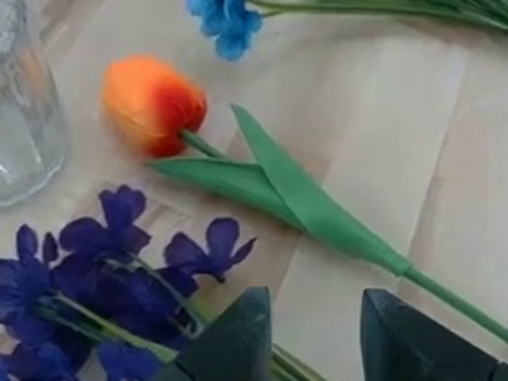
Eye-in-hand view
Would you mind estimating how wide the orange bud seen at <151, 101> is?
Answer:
Around 0.039 m
